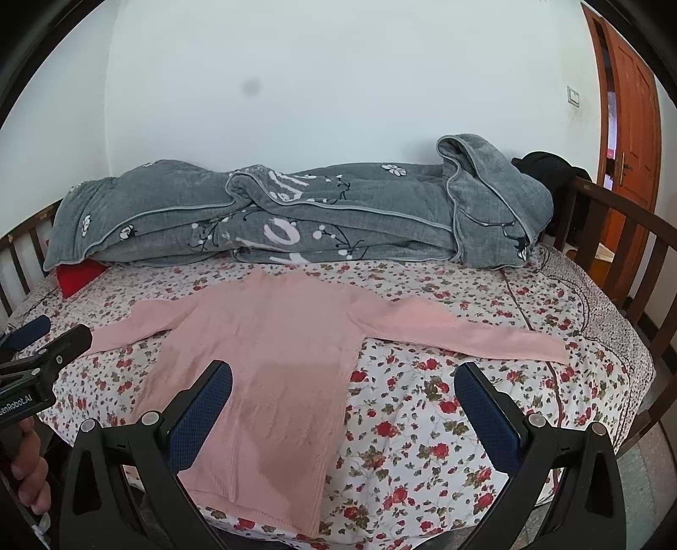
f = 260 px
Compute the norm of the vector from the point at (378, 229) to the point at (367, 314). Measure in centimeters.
Around 25.7cm, point to point.
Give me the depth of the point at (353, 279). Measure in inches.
Close to 23.5in.
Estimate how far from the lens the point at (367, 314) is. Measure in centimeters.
Roughly 46.9cm.
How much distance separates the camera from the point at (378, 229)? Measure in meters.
It's 0.633m away.
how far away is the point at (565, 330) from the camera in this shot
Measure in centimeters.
I'd estimate 38.4cm.
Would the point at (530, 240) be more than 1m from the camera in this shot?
No.
